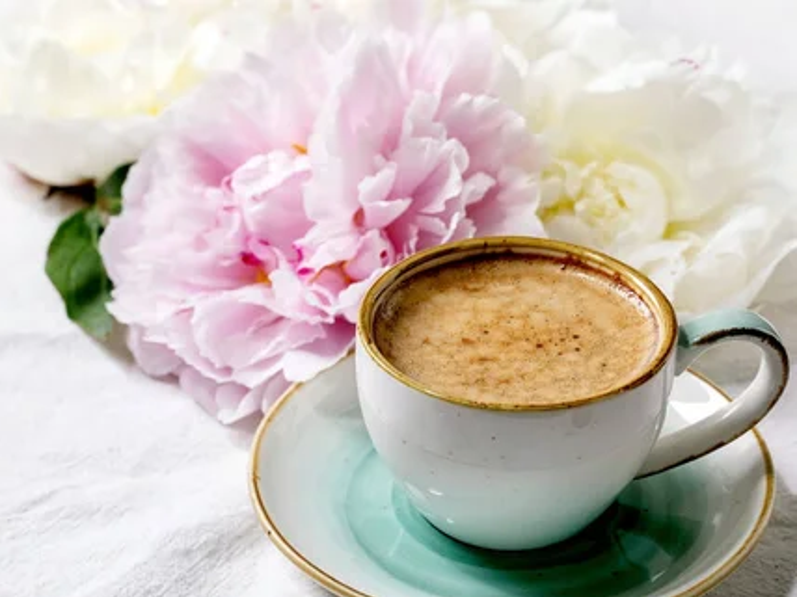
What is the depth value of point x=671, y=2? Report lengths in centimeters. I'd say 90.3 cm.
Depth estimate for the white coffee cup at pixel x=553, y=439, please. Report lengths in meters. That's 0.567 m.
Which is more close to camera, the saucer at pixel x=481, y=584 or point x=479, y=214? It's the saucer at pixel x=481, y=584.
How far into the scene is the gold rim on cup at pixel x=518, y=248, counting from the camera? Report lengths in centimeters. It's roughly 63.2 cm from the lens.
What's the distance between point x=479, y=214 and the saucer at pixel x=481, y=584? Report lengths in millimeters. Roughly 141 mm in a straight line.
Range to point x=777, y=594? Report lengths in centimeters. It's roughly 59.9 cm from the lens.
